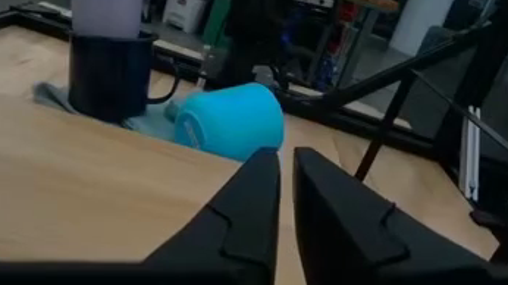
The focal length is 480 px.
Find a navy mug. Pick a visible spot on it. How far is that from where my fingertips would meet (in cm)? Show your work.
Where the fingertips would meet: pixel (292, 175), depth: about 11.0 cm
Navy mug: pixel (109, 59), depth: about 50.7 cm
Forward = object depth - fingertip depth = 50.7 - 11.0 = 39.7 cm
Right of the fingertips: about -15.8 cm
Down from the fingertips: about -5.4 cm
Straight-line distance = sqrt(forward^2 + right^2 + down^2) = sqrt(39.7^2 + (-15.8)^2 + (-5.4)^2) = 43.1 cm
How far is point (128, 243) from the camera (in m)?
0.31
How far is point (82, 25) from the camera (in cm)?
50.8
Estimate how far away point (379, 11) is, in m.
2.58
